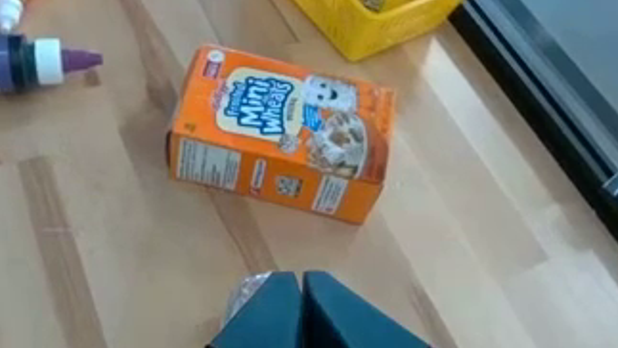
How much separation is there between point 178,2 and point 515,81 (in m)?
0.248

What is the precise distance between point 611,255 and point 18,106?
38.0 cm

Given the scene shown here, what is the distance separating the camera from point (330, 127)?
1.167 ft

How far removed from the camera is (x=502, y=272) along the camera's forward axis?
1.240ft

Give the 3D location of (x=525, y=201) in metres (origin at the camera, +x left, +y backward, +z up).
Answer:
(-0.138, -0.413, -0.018)

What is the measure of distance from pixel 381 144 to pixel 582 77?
1.732 m

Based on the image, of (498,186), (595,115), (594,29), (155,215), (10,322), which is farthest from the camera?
(594,29)

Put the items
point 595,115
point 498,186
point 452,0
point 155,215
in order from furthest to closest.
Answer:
point 595,115, point 452,0, point 498,186, point 155,215

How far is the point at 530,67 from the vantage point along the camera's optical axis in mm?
465

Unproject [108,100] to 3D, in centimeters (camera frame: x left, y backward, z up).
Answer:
(12.8, -38.7, 4.7)

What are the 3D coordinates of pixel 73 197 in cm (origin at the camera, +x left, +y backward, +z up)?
(13.4, -34.3, -1.3)

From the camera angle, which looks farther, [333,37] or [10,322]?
[333,37]

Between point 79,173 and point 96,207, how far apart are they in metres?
0.026

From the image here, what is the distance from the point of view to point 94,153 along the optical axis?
0.363 m

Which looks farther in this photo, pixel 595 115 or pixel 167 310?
pixel 595 115

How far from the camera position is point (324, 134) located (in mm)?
351

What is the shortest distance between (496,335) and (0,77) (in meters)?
0.320

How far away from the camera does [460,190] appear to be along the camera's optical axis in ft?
1.335

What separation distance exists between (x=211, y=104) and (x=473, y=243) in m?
0.178

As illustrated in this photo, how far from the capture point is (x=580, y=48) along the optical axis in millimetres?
1970

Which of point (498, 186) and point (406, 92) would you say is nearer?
point (498, 186)

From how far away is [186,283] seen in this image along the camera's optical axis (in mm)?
329

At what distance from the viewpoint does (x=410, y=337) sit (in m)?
0.080
